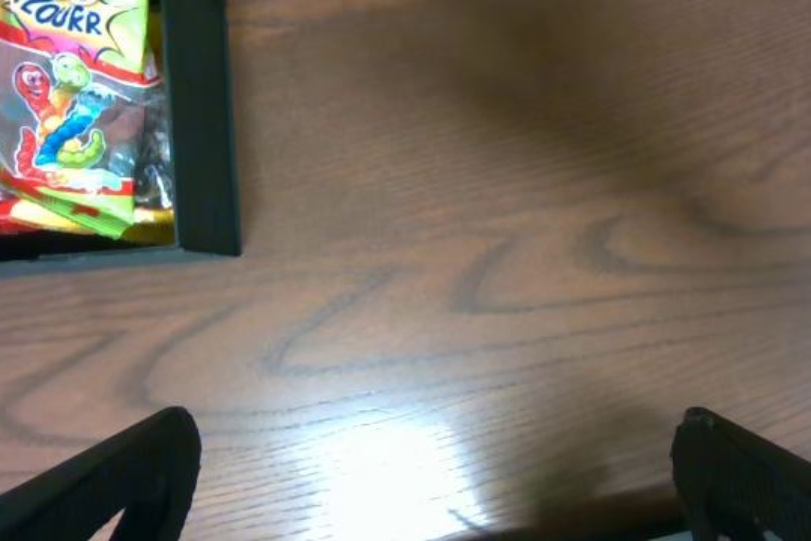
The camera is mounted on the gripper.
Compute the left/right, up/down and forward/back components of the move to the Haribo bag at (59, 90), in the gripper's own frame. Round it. Left by 20 cm / up by 5 cm / forward by 20 cm.
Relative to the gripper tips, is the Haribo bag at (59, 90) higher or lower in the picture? Higher.
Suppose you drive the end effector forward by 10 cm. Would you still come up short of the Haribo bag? Yes.
